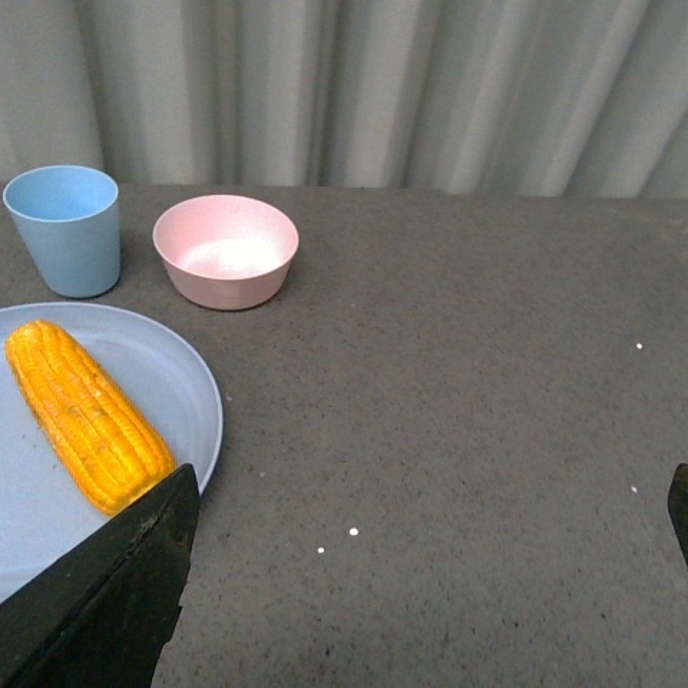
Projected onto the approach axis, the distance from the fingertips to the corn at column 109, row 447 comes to 6.6 in.
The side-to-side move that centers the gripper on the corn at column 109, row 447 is 6.1 in left.
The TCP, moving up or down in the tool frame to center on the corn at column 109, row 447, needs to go 5.3 in down.
